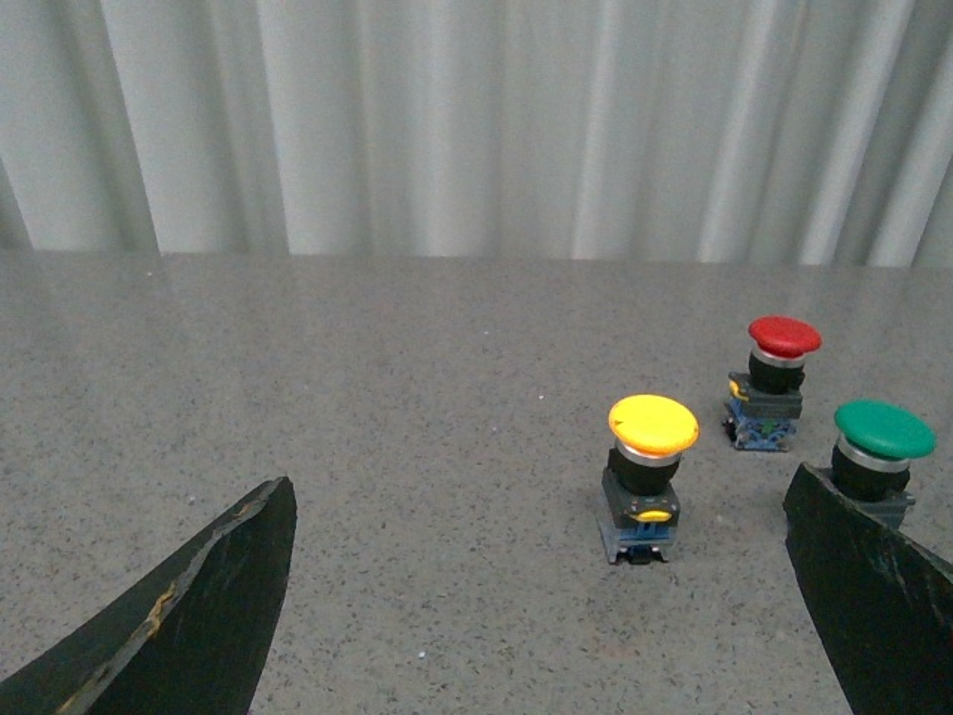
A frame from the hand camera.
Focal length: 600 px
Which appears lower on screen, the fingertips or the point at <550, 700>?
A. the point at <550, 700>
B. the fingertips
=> A.
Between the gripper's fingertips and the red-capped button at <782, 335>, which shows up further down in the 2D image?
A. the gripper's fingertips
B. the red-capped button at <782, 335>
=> A.
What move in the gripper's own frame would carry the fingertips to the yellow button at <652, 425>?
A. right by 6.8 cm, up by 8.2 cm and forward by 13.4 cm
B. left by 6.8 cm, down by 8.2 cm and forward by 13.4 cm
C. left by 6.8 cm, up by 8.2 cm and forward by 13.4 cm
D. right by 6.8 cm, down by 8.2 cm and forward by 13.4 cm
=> D.
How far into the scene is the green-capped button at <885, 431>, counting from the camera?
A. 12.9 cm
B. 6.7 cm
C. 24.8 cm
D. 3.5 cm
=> C.
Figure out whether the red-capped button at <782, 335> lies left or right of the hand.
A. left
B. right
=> B.
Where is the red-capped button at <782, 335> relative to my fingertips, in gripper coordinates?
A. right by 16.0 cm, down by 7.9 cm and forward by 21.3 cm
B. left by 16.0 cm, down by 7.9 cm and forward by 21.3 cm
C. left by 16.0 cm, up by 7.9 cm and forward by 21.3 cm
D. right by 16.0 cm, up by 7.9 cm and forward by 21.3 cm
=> A.
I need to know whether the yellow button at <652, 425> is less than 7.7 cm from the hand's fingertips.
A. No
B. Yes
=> A.
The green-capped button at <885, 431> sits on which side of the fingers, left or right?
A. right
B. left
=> A.
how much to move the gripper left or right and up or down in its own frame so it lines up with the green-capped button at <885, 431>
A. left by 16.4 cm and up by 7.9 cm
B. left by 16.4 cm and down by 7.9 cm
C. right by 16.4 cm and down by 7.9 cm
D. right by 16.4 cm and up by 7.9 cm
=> C.
